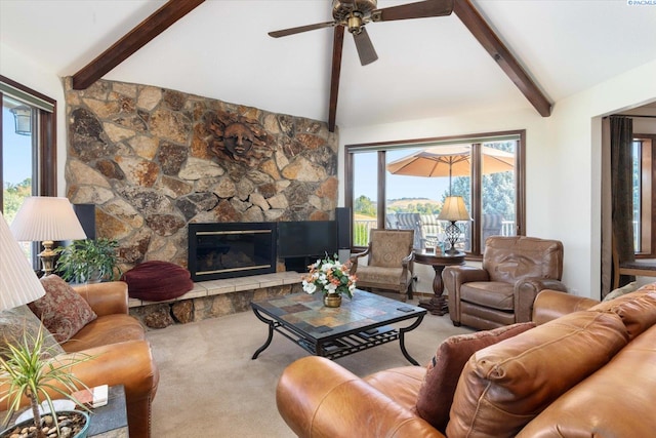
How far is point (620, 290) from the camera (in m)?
2.05
